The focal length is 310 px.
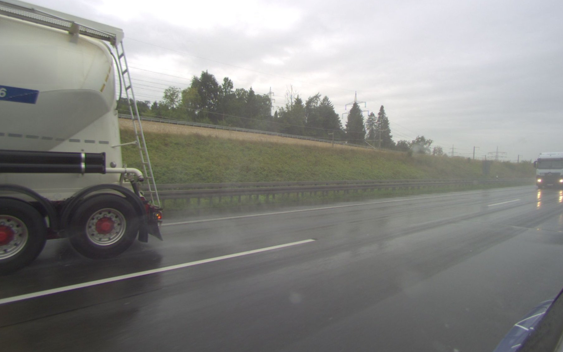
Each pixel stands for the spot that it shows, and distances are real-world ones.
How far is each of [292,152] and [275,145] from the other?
1.51 m

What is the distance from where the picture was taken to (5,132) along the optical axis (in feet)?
14.2

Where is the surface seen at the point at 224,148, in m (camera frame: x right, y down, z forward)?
(-3.84, -1.81, 21.00)

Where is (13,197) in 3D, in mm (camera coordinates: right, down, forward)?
(-3991, 304, 4567)

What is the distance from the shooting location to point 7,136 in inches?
170

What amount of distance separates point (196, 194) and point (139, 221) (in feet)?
22.3

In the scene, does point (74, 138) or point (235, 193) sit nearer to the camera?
point (74, 138)

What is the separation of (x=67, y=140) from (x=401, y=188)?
22390 millimetres

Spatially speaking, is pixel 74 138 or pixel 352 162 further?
pixel 352 162

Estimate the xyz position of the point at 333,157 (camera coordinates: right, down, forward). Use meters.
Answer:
(4.72, -1.59, 28.05)

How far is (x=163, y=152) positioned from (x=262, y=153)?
7413mm

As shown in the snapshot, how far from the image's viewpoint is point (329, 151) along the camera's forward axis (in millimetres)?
29496

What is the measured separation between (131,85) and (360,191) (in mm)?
16828

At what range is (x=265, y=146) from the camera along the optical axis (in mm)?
23964

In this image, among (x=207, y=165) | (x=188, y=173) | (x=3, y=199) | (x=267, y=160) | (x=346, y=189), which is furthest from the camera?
(x=267, y=160)

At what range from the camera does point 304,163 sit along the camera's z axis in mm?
23689

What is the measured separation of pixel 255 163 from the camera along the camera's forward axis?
67.3 ft

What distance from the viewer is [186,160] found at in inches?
673

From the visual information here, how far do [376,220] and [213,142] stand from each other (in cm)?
1469

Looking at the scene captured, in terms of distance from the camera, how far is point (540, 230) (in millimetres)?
7694

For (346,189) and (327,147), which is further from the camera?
(327,147)

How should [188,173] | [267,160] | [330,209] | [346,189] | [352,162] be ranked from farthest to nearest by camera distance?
[352,162] → [267,160] → [346,189] → [188,173] → [330,209]

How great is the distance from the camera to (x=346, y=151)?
31.6m
